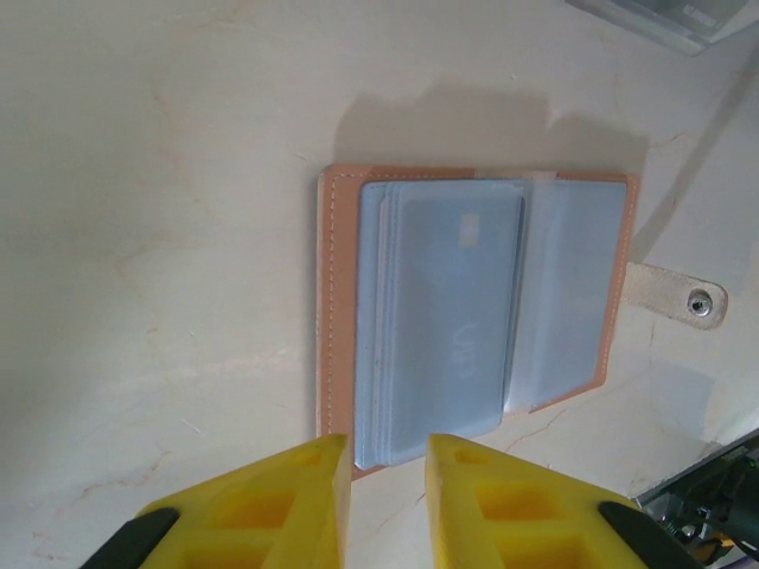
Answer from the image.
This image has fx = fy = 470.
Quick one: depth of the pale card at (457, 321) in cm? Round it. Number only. 16
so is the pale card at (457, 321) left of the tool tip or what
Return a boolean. false
